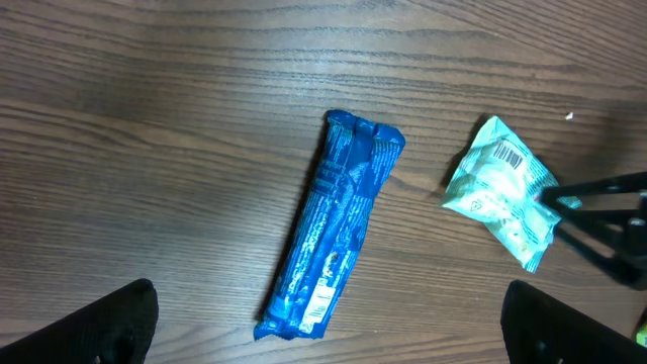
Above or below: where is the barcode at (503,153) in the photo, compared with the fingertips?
above
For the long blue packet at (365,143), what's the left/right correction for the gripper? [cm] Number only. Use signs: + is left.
-2.9
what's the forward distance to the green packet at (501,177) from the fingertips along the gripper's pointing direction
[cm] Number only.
17.0
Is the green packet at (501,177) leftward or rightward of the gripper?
right
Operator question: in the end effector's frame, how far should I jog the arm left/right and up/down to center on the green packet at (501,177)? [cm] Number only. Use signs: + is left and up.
[-14.4, -4.1]
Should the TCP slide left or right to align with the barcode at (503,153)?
right
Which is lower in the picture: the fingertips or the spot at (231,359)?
the spot at (231,359)
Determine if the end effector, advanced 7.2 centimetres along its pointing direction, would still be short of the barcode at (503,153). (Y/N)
Y
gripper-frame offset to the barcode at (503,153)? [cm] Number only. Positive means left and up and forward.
[-14.5, -2.3, 17.9]
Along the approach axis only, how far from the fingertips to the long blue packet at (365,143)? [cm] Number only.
15.4
